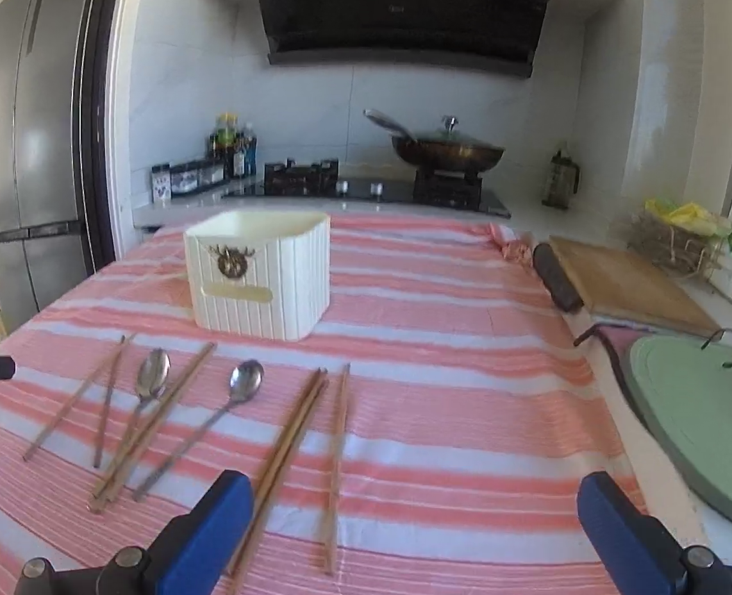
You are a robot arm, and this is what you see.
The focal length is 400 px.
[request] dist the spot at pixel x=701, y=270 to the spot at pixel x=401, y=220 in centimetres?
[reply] 65.6 centimetres
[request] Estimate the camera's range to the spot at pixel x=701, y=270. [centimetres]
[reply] 60.5 centimetres
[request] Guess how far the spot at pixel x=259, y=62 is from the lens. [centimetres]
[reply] 125.4 centimetres
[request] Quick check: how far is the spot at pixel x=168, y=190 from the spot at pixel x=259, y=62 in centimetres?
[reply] 64.6 centimetres
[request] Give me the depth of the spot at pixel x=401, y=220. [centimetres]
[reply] 80.4 centimetres
